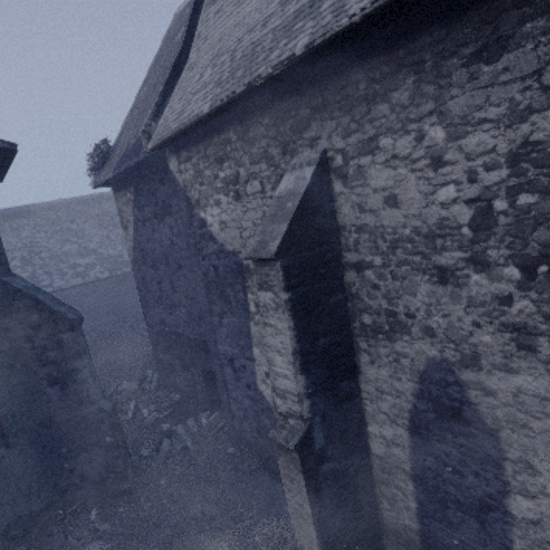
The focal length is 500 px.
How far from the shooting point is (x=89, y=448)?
908cm

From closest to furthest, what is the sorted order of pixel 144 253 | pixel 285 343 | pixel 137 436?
1. pixel 285 343
2. pixel 137 436
3. pixel 144 253

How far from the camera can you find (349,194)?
20.6ft

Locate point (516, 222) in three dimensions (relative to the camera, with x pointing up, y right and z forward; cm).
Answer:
(43, 211, 468)

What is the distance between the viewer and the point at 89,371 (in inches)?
359

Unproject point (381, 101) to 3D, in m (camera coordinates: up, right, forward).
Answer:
(1.79, 1.09, 5.61)

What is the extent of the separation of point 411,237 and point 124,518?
283 inches

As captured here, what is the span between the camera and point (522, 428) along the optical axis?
5017 millimetres

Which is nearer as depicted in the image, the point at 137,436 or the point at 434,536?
the point at 434,536

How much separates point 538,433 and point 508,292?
1408 mm

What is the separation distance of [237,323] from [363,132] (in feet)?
15.3

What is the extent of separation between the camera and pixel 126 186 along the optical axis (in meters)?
14.5

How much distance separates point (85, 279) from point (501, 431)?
32.0 m

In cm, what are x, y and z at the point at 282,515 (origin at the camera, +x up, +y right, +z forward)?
(-434, 13, 853)

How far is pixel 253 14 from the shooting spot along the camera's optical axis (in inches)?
314

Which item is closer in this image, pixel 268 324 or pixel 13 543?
pixel 268 324

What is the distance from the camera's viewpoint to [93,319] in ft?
110

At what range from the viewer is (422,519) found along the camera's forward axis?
6456 mm

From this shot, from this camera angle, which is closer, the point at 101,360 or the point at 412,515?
the point at 412,515

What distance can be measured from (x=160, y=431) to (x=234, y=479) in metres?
3.38

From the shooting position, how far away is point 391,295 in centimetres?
607

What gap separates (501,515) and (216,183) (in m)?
6.50

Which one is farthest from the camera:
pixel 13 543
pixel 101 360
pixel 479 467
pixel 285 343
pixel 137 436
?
pixel 101 360
